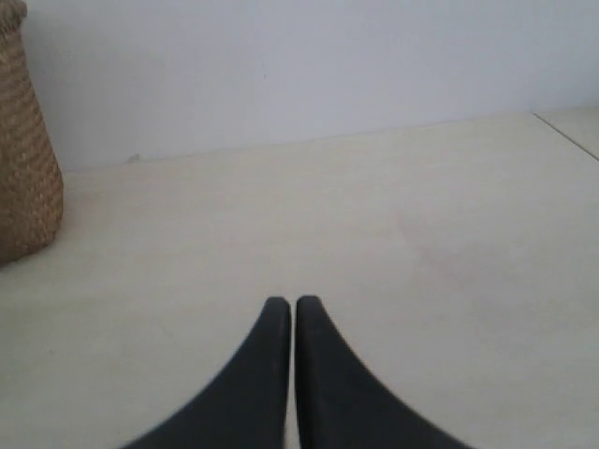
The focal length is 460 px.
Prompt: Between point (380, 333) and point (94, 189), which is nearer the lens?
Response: Point (380, 333)

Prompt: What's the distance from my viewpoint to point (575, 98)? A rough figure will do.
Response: Roughly 27 inches

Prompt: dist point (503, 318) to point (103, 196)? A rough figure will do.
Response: Roughly 20 inches

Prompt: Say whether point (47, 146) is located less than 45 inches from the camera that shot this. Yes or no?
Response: Yes

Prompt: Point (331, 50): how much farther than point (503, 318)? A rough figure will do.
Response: Roughly 11 inches

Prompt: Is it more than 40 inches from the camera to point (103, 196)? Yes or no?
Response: No

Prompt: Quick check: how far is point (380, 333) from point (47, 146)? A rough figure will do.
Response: Roughly 16 inches

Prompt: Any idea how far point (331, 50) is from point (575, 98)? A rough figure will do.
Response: Roughly 15 inches

